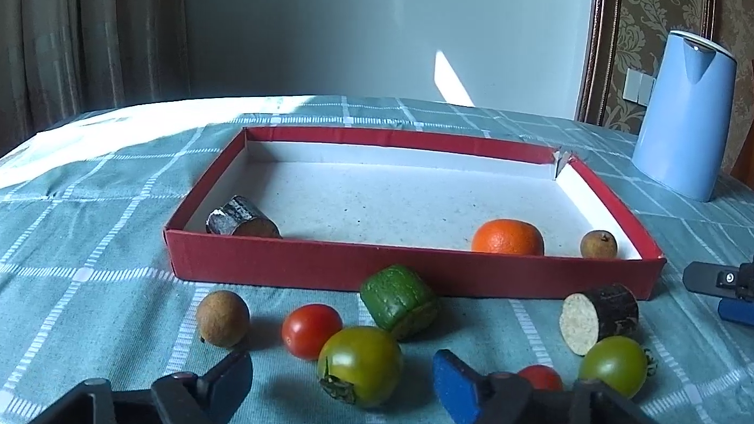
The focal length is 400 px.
Question: What gripper opening do I need for the green tomato at column 359, row 365?
a) 7 millimeters b) 32 millimeters c) 3 millimeters d) 15 millimeters
Answer: b

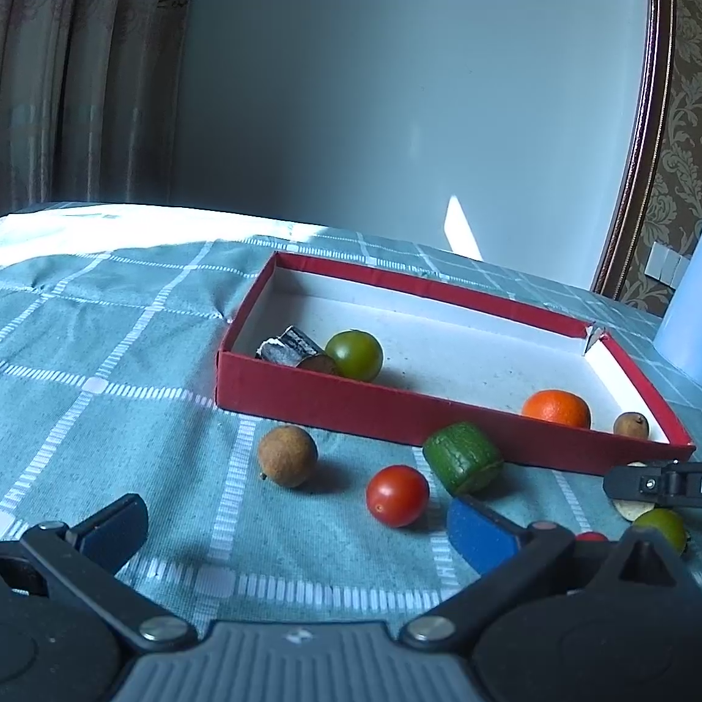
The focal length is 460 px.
Question: What gripper opening do I need for the small brown fruit at column 285, row 454?
a) 7 millimeters b) 4 millimeters c) 13 millimeters d) 25 millimeters
Answer: d

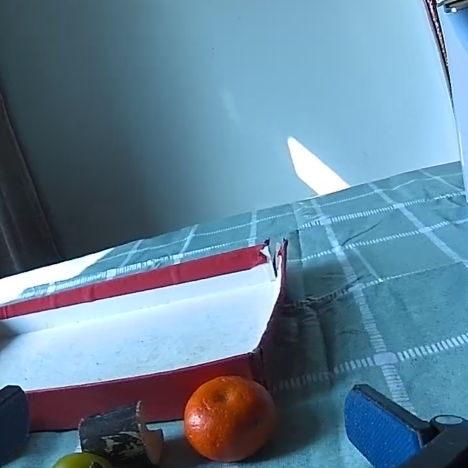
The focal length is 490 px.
Question: What gripper opening do I need for the orange at column 231, row 417?
a) 74 millimeters b) 42 millimeters c) 130 millimeters
Answer: b

